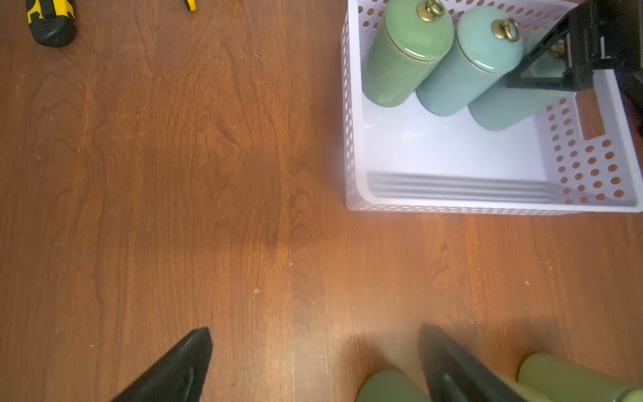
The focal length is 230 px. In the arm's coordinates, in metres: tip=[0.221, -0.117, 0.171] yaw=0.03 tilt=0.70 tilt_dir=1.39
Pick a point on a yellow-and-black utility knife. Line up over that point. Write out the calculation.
Yellow-and-black utility knife: pixel (50, 14)
Spot straight below the gripper: (292, 286)
Offset right in the picture ≈ -0.268 m
Offset up in the picture ≈ 0.272 m
Picture right, in the arm's axes = (cos(yaw), sin(yaw)) = (cos(0.03), sin(0.03)) = (1.000, 0.030)
Picture up, in the arm's axes = (-sin(yaw), cos(yaw)) = (-0.030, 1.000)
Move = offset right × picture right + offset up × picture up = -0.268 × (1.000, 0.030) + 0.272 × (-0.030, 1.000) = (-0.276, 0.264) m
Target = tip + move = (0.221, -0.117) + (-0.276, 0.264) = (-0.055, 0.147) m
Distance to move = √((-0.276)² + 0.264²) = 0.382 m
Lined up already (within 0.02 m)? 0.382 ≥ 0.02, so no
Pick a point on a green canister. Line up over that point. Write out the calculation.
Green canister: pixel (414, 35)
Spot straight below the gripper: (292, 286)
Offset right in the picture ≈ 0.112 m
Offset up in the picture ≈ 0.235 m
Picture right, in the arm's axes = (cos(yaw), sin(yaw)) = (cos(0.03), sin(0.03)) = (1.000, 0.030)
Picture up, in the arm's axes = (-sin(yaw), cos(yaw)) = (-0.030, 1.000)
Move = offset right × picture right + offset up × picture up = 0.112 × (1.000, 0.030) + 0.235 × (-0.030, 1.000) = (0.105, 0.238) m
Target = tip + move = (0.221, -0.117) + (0.105, 0.238) = (0.326, 0.121) m
Distance to move = √(0.105² + 0.238²) = 0.260 m
Lined up already (within 0.02 m)? 0.260 ≥ 0.02, so no
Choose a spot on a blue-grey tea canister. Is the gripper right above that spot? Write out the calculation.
Blue-grey tea canister: pixel (485, 53)
Spot straight below the gripper: (292, 286)
Offset right in the picture ≈ 0.195 m
Offset up in the picture ≈ 0.227 m
Picture right, in the arm's axes = (cos(yaw), sin(yaw)) = (cos(0.03), sin(0.03)) = (1.000, 0.030)
Picture up, in the arm's axes = (-sin(yaw), cos(yaw)) = (-0.030, 1.000)
Move = offset right × picture right + offset up × picture up = 0.195 × (1.000, 0.030) + 0.227 × (-0.030, 1.000) = (0.188, 0.233) m
Target = tip + move = (0.221, -0.117) + (0.188, 0.233) = (0.409, 0.116) m
Distance to move = √(0.188² + 0.233²) = 0.299 m
Lined up (within 0.02 m)? 0.299 ≥ 0.02, so no
